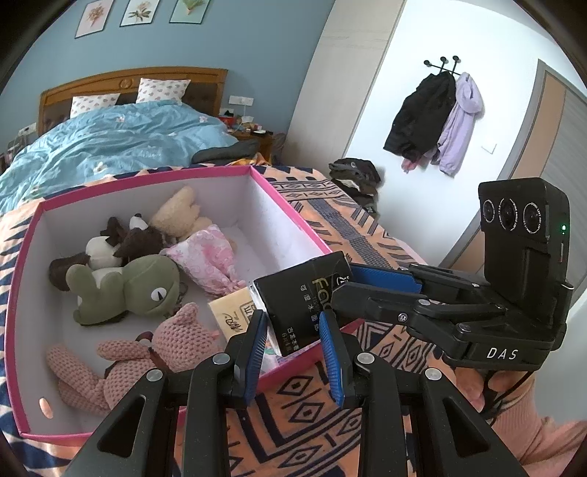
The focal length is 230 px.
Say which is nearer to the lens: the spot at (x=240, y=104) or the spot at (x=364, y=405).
The spot at (x=364, y=405)
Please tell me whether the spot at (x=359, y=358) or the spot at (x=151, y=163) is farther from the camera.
The spot at (x=151, y=163)
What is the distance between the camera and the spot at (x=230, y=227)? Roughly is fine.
~13 inches
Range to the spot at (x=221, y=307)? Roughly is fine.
~8 inches
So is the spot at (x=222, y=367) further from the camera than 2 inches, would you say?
Yes
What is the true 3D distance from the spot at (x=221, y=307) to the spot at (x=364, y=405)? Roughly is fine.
~7 inches
